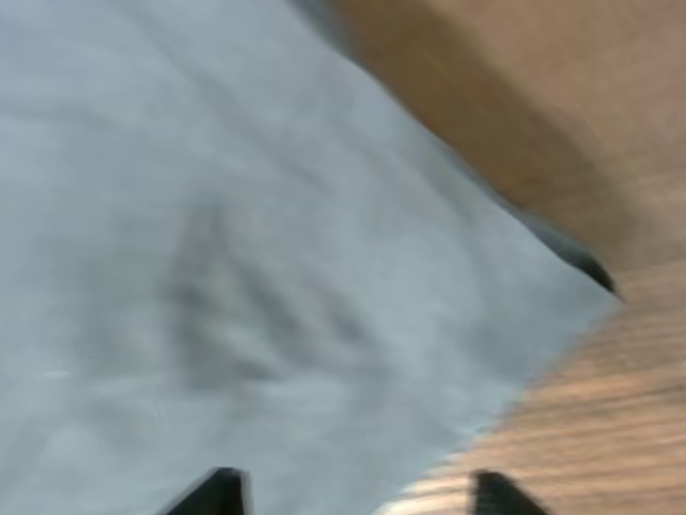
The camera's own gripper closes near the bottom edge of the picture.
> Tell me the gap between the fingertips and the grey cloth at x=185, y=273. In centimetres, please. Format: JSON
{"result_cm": 9.9}
